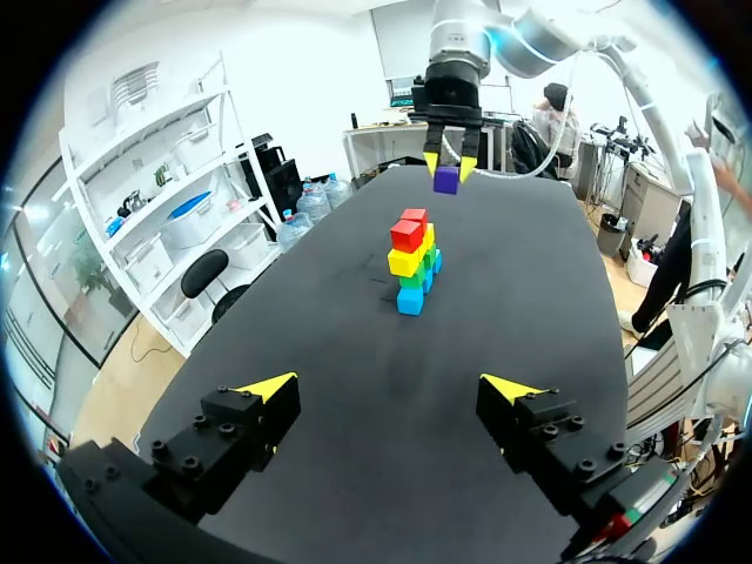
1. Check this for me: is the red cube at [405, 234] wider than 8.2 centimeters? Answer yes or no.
no
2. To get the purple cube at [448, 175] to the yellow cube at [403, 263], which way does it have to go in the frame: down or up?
down
